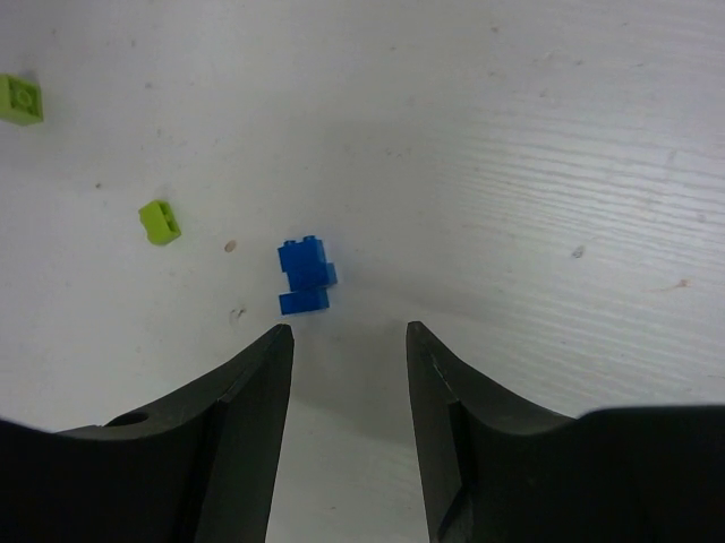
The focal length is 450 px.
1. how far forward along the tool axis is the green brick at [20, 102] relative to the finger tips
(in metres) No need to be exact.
Approximately 0.10 metres.
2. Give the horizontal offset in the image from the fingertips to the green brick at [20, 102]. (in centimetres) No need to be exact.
14 centimetres left, approximately.
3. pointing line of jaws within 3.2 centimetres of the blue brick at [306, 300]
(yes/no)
Yes
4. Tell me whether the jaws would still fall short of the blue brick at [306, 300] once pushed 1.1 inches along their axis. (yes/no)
No
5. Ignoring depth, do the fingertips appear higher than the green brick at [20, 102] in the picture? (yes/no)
No.
